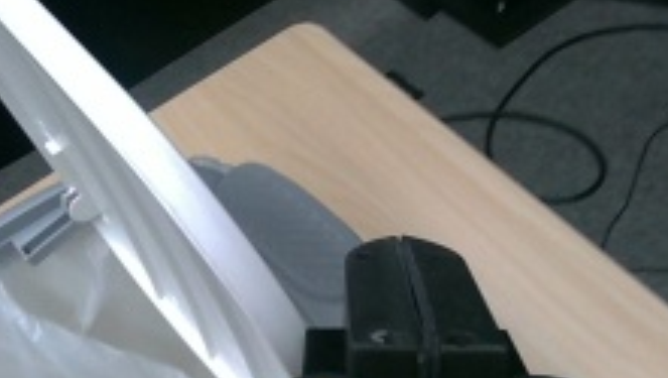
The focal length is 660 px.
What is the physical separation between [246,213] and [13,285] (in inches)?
3.98

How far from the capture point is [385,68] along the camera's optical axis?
1.54 metres

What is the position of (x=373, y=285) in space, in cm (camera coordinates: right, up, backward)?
(0.6, -1.4, -9.6)

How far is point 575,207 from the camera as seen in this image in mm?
1234

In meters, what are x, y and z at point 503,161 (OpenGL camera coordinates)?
(0.339, 0.052, -1.326)

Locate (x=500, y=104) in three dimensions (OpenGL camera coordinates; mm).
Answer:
(353, 177, -1416)

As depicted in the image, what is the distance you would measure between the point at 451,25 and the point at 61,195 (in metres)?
1.44

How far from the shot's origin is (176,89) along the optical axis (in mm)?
1541

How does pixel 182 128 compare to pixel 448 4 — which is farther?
pixel 448 4

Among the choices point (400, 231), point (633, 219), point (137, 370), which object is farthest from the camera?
point (633, 219)

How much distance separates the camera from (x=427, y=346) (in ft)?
0.26

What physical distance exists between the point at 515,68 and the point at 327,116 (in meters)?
0.99

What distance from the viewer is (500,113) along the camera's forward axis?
1.40 metres

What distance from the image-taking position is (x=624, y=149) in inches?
50.87

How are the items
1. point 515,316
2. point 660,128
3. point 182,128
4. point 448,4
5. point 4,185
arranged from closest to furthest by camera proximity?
point 515,316, point 182,128, point 660,128, point 4,185, point 448,4

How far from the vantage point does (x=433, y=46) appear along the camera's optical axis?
1.55 meters

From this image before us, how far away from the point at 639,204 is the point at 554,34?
47.8 centimetres

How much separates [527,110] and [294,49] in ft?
2.85

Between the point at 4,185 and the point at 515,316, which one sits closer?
the point at 515,316

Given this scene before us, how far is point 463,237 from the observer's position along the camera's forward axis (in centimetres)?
48.7

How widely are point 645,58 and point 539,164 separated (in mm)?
361

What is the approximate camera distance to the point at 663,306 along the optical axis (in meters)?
0.43
